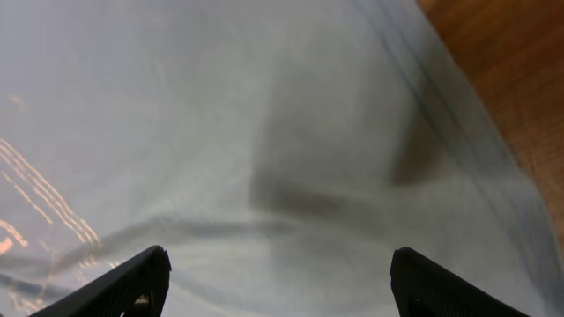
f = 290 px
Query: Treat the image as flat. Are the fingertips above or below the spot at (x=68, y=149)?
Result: Below.
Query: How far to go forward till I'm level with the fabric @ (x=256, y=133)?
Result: 0.058 meters forward.
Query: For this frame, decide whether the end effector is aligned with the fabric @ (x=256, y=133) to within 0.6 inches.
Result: no
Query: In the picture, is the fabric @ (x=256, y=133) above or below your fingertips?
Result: Above.
